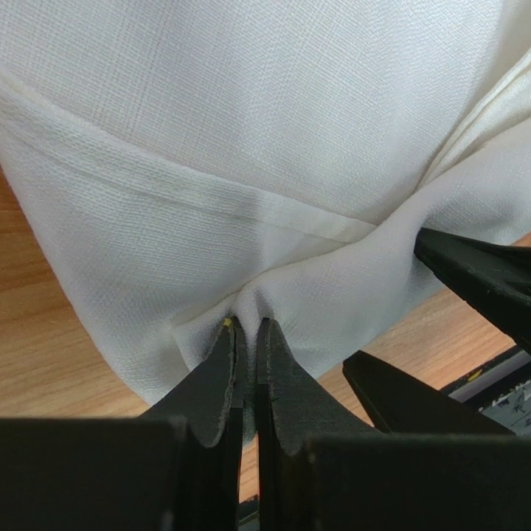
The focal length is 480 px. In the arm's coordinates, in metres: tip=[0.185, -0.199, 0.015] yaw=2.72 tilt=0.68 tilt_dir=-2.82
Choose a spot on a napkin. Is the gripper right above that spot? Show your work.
Napkin: pixel (251, 133)
Spot straight below the gripper: (235, 315)
Error right in the picture ≈ 0.005 m
Error up in the picture ≈ 0.058 m
Picture right, in the arm's axes = (cos(yaw), sin(yaw)) = (cos(2.72), sin(2.72)) = (-0.912, 0.409)
Picture up, in the arm's axes = (-sin(yaw), cos(yaw)) = (-0.409, -0.912)
Move = error right · picture right + error up · picture up = 0.005 · (-0.912, 0.409) + 0.058 · (-0.409, -0.912) = (-0.028, -0.051) m
Target = tip + move = (0.185, -0.199) + (-0.028, -0.051) = (0.157, -0.250) m
Length of the move = √((-0.028)² + (-0.051)²) = 0.058 m
Lined up (within 0.02 m)? 0.058 ≥ 0.02, so no
